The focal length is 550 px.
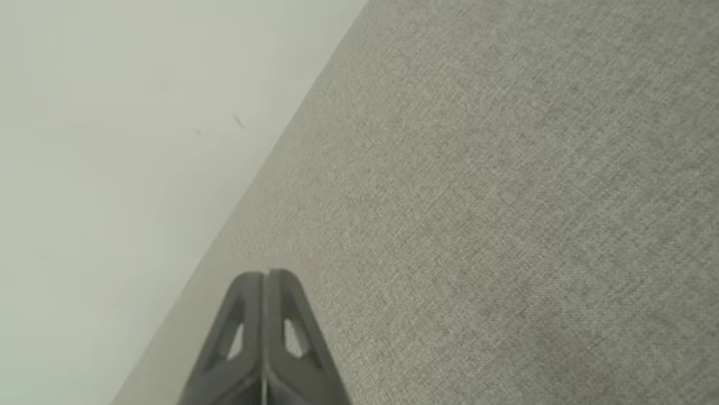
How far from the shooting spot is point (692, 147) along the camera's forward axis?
175 millimetres

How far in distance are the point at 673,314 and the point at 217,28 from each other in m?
0.525

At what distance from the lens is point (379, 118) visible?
35.5cm

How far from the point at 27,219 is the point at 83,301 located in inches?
4.96

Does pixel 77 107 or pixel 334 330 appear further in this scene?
pixel 77 107

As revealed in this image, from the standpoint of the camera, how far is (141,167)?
0.615 meters

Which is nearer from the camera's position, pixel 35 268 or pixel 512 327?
pixel 512 327

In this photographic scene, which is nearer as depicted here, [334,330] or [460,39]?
[334,330]

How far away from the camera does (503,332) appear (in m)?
0.191

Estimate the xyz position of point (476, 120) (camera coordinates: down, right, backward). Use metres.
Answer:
(-0.036, 0.052, -0.266)

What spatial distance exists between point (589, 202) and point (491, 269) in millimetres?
39

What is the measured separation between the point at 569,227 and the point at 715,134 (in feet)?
0.153

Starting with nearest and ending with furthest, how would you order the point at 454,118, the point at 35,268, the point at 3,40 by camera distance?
the point at 454,118
the point at 3,40
the point at 35,268

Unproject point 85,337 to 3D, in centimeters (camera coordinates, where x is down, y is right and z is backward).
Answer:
(17.7, -36.4, -68.2)

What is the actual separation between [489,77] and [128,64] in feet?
1.414

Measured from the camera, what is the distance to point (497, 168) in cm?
23.7

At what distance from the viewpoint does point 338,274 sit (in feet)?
0.973

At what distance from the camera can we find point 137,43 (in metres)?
0.566

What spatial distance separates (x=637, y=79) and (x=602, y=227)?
0.182 feet

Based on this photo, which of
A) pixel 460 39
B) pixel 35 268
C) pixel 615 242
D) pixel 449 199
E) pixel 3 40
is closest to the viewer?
pixel 615 242

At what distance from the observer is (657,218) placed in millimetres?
172

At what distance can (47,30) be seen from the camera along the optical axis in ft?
1.781

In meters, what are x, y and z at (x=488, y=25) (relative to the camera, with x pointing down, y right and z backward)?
(-0.088, 0.064, -0.302)
